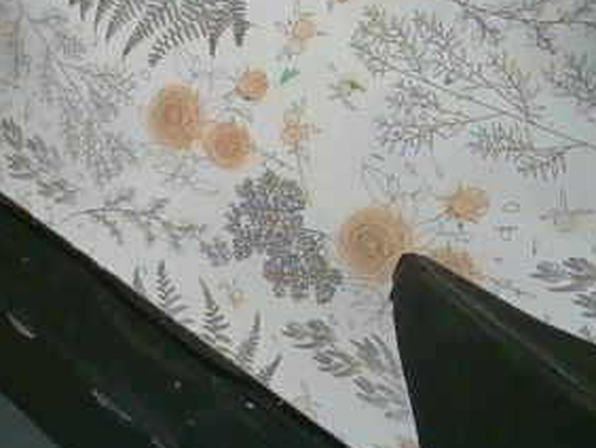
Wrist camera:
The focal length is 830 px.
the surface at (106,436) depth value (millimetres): 557
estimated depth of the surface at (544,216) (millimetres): 436
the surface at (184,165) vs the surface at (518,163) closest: surface at (518,163)
